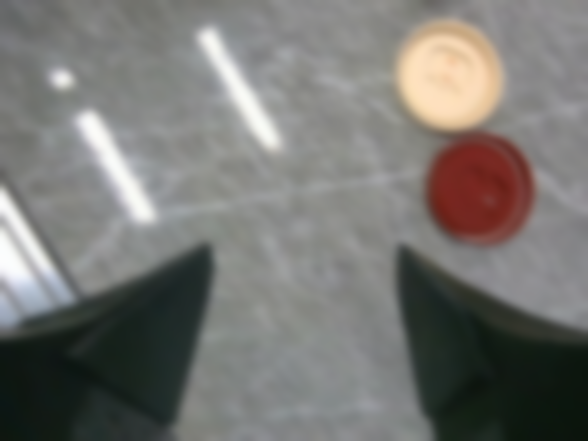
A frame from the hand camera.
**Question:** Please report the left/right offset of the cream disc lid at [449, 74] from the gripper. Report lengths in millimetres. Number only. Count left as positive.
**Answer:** -148

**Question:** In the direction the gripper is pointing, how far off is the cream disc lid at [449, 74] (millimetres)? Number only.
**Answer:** 294

